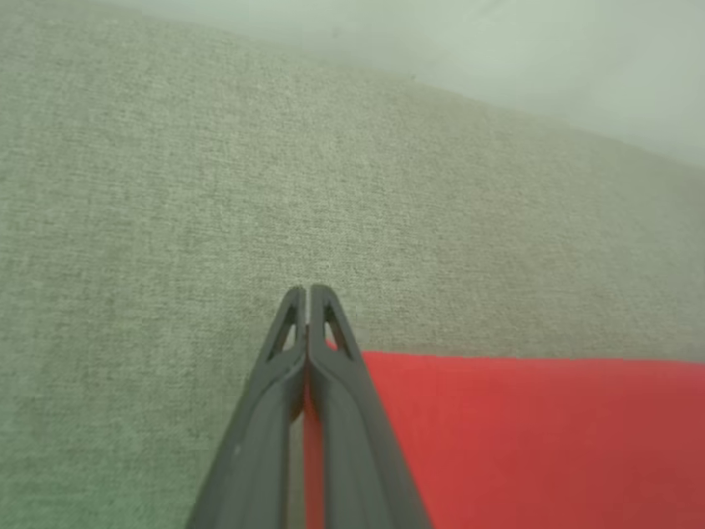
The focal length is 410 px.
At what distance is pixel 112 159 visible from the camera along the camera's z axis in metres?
0.13

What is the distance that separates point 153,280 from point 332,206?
74 mm

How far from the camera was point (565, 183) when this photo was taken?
25.2 cm

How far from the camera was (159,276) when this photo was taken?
0.12 meters

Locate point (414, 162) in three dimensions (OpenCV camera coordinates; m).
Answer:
(0.029, -0.048, 0.198)

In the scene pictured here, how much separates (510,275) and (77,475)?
0.571 feet

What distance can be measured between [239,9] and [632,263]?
324mm

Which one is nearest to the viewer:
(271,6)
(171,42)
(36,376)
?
(36,376)

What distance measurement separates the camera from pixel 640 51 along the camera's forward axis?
0.44 meters

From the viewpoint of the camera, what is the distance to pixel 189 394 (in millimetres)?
106

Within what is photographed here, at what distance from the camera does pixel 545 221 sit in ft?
0.72

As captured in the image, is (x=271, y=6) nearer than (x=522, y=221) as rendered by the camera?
No

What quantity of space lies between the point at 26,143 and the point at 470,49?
38.4 centimetres

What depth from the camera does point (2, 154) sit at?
11.4 cm

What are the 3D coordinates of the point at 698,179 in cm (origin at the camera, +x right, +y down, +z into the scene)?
(28.6, -7.0, 36.5)

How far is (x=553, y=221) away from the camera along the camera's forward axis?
0.734 ft

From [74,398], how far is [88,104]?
0.341 ft

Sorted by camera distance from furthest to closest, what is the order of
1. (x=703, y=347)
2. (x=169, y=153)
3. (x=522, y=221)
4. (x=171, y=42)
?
(x=703, y=347) → (x=522, y=221) → (x=171, y=42) → (x=169, y=153)

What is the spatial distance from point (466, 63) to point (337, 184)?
12.25 inches

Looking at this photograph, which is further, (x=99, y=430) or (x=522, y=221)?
(x=522, y=221)

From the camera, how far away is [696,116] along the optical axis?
1.781 feet

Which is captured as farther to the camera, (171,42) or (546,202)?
(546,202)

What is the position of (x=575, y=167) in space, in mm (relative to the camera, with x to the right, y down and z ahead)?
(136, -60, 269)
